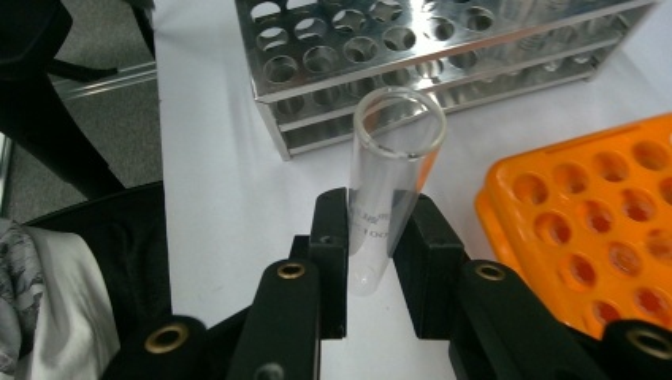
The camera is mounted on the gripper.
point x=183, y=184 camera depth = 9.9 inches
range the test tube near x=389, y=190 to point x=618, y=269 = 6.3 inches
the test tube near x=389, y=190 depth value = 2.6 inches
Euclidean point x=603, y=206–point x=219, y=182 = 9.2 inches
which farther point x=219, y=182 vs point x=618, y=269 = point x=219, y=182
